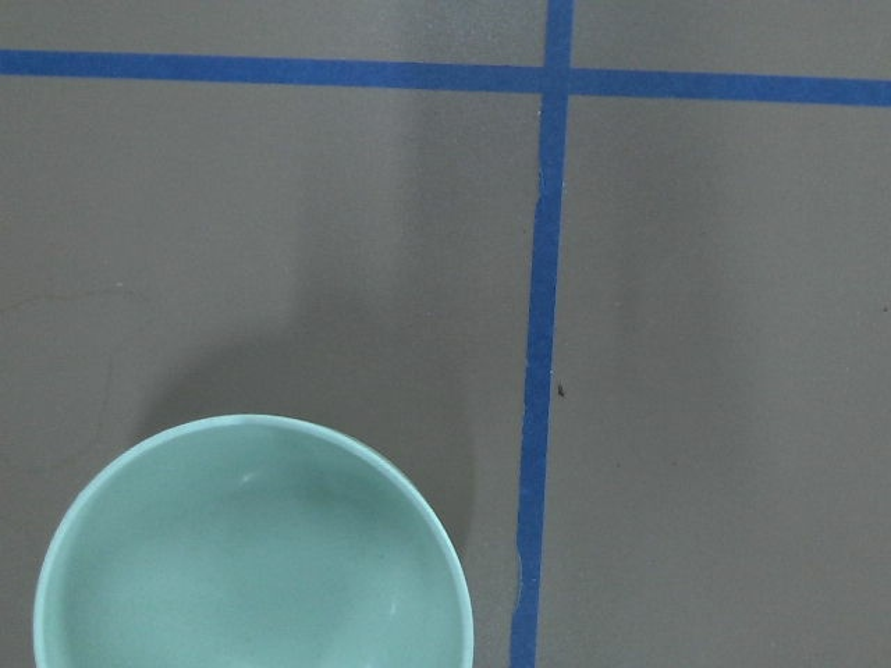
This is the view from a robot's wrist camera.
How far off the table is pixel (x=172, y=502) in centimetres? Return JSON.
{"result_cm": 2.5}
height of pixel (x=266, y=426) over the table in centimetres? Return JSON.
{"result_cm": 5.7}
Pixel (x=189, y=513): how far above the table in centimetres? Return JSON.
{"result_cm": 1.6}
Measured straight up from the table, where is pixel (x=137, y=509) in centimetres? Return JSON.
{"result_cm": 3.6}
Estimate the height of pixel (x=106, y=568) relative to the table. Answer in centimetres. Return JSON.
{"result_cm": 3.7}
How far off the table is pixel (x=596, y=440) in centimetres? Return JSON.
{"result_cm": 0.0}
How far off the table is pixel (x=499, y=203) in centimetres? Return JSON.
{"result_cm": 0.0}
